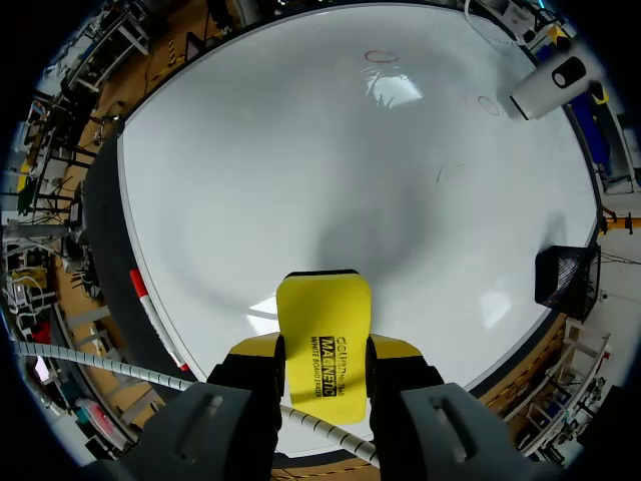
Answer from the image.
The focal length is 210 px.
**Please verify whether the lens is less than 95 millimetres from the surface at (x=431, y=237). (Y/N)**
N

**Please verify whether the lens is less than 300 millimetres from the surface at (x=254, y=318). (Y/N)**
Y

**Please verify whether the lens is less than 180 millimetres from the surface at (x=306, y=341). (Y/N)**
Y

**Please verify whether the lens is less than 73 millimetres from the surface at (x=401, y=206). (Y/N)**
N

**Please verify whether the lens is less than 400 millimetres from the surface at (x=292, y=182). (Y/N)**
Y

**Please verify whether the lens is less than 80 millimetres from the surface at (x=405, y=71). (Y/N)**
N

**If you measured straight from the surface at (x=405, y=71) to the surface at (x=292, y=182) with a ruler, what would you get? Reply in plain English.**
It comes to 192 millimetres.

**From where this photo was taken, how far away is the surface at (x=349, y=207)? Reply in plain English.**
About 179 millimetres.

